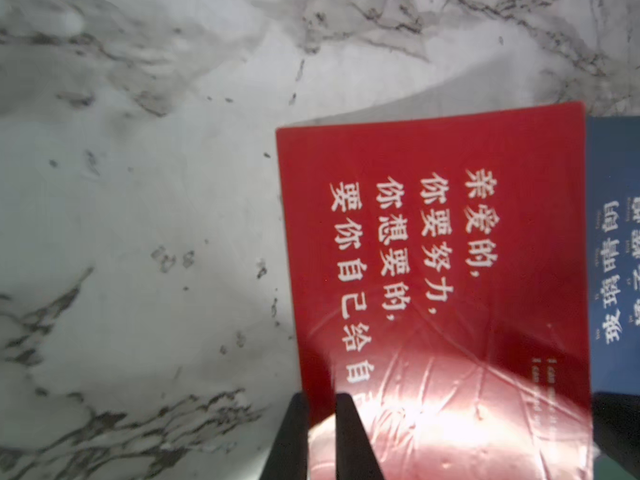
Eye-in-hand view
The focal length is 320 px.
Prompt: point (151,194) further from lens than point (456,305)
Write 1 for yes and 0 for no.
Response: 0

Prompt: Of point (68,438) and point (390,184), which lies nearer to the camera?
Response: point (68,438)

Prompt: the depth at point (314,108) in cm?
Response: 8.7

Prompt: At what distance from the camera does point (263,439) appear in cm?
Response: 7.6

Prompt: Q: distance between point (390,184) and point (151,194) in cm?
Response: 6.5

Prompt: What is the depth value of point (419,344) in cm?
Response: 10.2

